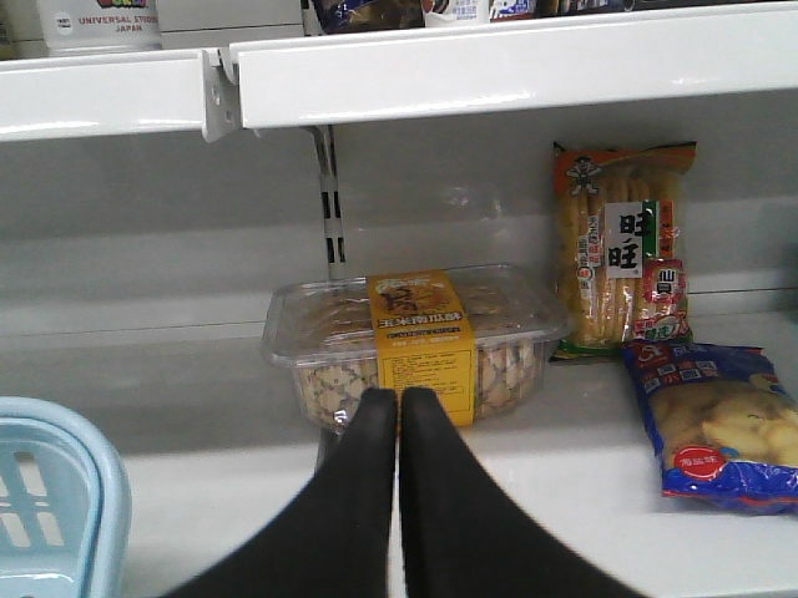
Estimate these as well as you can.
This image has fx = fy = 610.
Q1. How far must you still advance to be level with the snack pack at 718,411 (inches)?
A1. It's 10.3 in.

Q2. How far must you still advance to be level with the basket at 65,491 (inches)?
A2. It's 5.5 in.

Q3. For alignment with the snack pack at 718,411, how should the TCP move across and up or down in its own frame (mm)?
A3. The gripper should go 220 mm right and 165 mm down.

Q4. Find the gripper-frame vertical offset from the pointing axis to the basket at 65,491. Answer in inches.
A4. The up/down move of the end effector in its own frame that lines it up with the basket at 65,491 is 5.1 in down.

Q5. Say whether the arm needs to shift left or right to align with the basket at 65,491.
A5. Left for the basket at 65,491.

